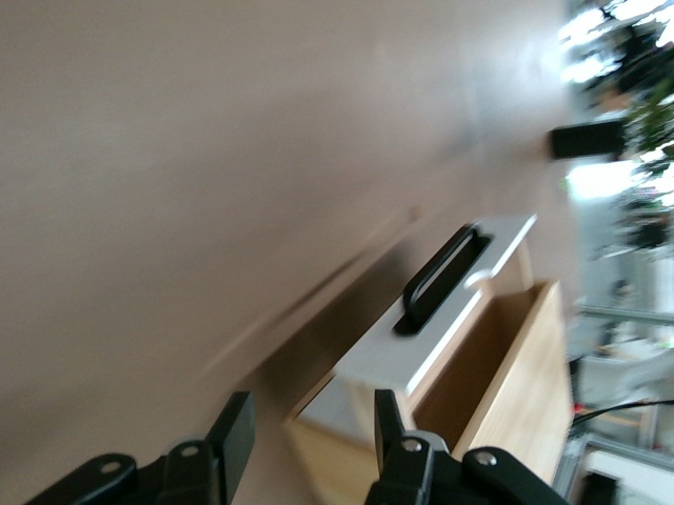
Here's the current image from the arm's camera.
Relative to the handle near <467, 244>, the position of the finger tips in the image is lower.
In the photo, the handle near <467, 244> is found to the right of the gripper.
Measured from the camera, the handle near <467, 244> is 0.468 metres away.
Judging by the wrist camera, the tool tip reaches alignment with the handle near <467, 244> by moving up.
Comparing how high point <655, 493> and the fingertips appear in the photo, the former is lower.
